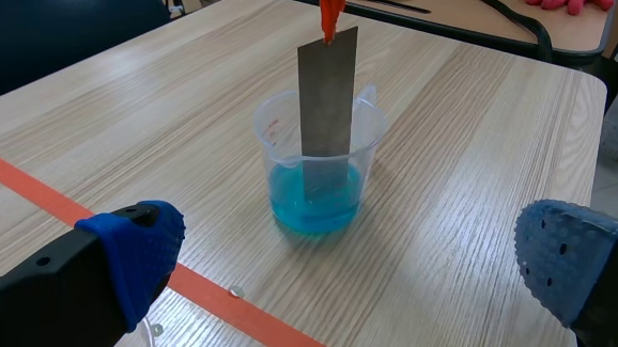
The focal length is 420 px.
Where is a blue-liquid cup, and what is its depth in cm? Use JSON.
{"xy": [314, 192], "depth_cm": 30.7}
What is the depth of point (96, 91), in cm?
49.7
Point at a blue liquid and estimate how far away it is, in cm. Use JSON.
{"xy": [330, 208], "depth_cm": 32.2}
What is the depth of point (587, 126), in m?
0.47
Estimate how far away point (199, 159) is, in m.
0.41
